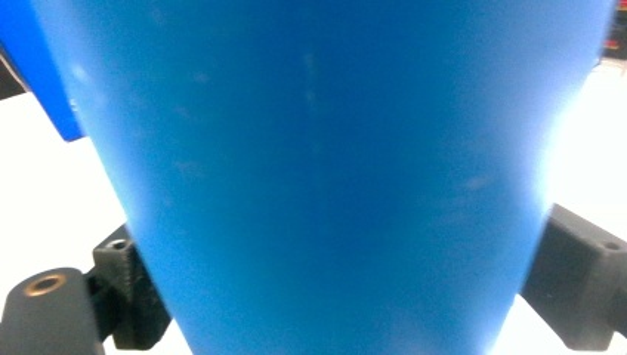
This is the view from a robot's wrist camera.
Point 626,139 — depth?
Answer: Depth: 8.5 in.
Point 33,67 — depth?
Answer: Depth: 10.1 in.
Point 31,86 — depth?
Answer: Depth: 10.3 in.
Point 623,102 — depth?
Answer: Depth: 10.1 in.
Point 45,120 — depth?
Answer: Depth: 13.2 in.
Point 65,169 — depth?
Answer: Depth: 9.9 in.
